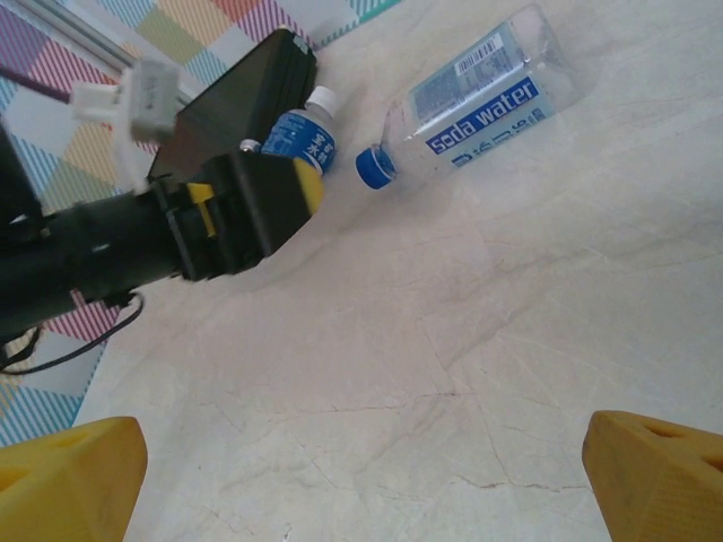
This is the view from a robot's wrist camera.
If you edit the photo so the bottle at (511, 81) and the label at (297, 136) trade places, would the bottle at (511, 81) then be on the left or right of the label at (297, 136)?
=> left
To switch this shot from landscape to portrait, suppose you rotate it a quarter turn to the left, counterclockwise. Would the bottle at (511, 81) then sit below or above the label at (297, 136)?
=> above
